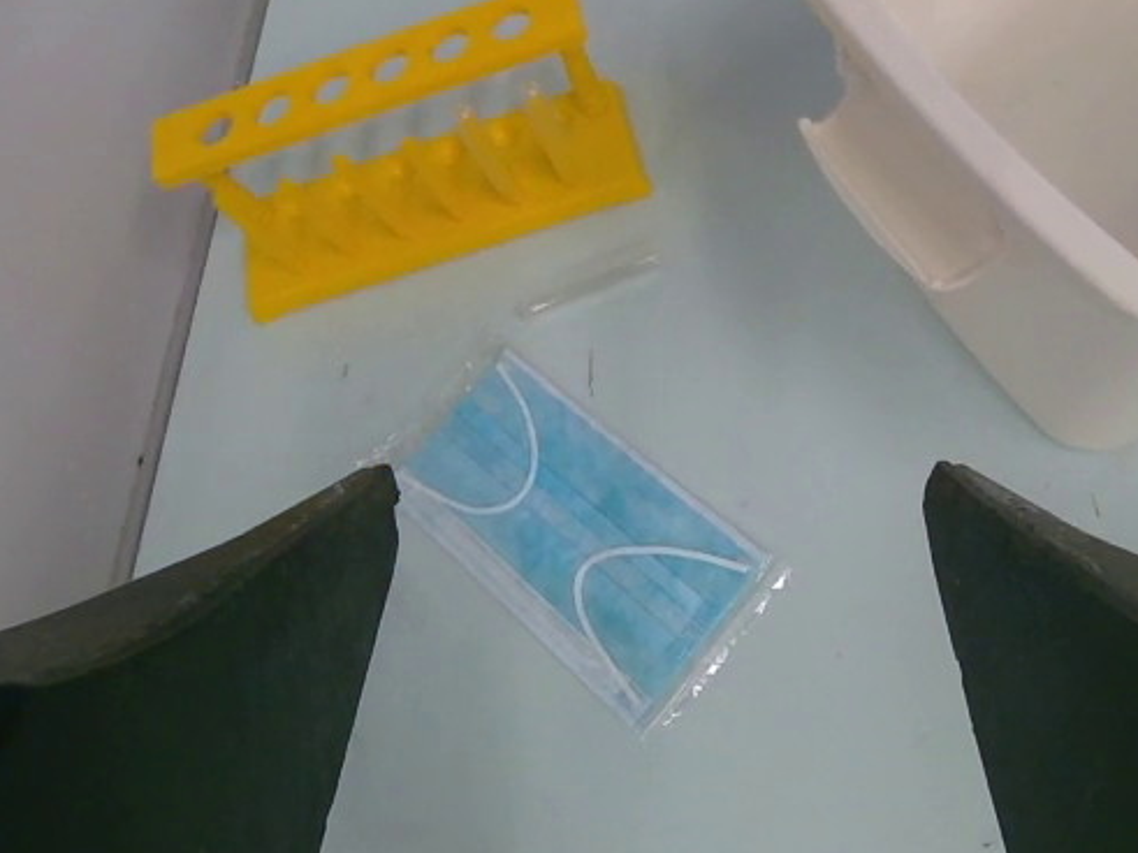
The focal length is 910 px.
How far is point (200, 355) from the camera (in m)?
0.513
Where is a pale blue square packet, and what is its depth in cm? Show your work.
Location: (594, 545)
Edge pixels: (513, 610), (648, 464)
Span in the image = √((648 − 513)² + (610 − 464)²) = 199 px
Actual span ≈ 9.3 cm
Distance from the camera = focal length × actual span / span in the image = 910 × 9.3 / 199 = 42.5 cm
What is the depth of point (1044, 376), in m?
0.353
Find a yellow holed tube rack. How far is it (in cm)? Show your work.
Location: (548, 163)
Edge pixels: (223, 212), (610, 83)
Span in the image = √((610 − 223)² + (212 − 83)²) = 408 px
Actual span ≈ 22.1 cm
Distance from the camera = focal length × actual span / span in the image = 910 × 22.1 / 408 = 49.3 cm
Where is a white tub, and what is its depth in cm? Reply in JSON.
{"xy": [1118, 124], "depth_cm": 44.8}
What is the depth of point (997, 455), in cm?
40.1
